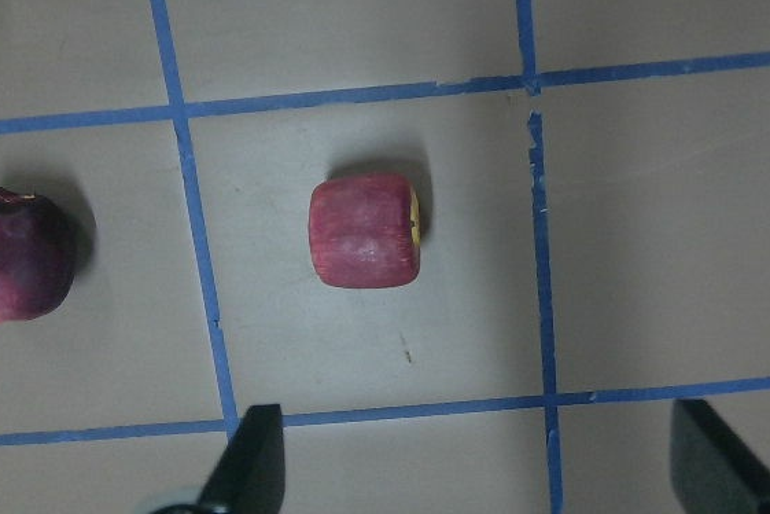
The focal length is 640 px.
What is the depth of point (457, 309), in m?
0.465
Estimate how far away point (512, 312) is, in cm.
46.6
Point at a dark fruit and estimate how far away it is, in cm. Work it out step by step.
Pixel: (28, 238)
Endpoints: (28, 195), (28, 319)
Size in the image = 319 − 195 = 124 px
Physical size ≈ 8.1 cm
Depth = focal length × physical size / size in the image = 640 × 8.1 / 124 = 41.8 cm
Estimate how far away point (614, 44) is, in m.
0.422
